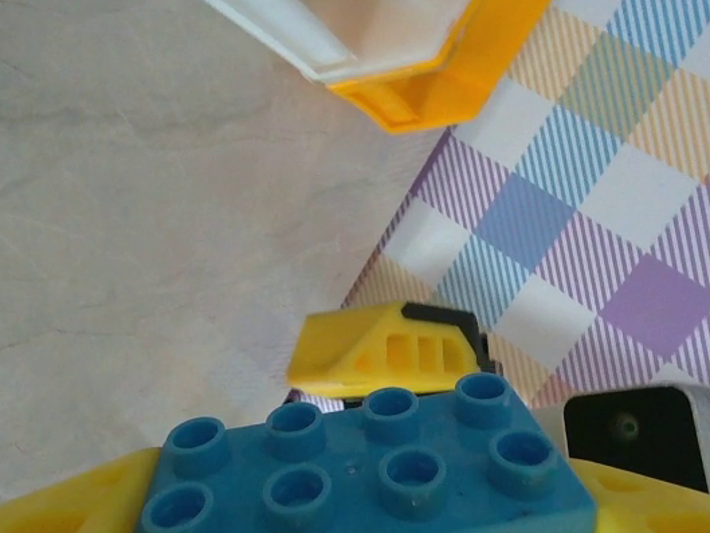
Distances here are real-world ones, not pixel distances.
How distant is the spot at [283, 54] from the spot at [524, 306]? Tell me briefly. About 48.1 centimetres apart.
How far off is the spot at [473, 345] from whoever took this picture? Tell me briefly. Maybe 17.6 centimetres.
Is the spot at [524, 306] nearer the camera than the spot at [631, 493] is? no
Can you tell me whether the spot at [283, 54] or the spot at [530, 381] is closer to the camera? Tell me briefly. Closer: the spot at [283, 54]
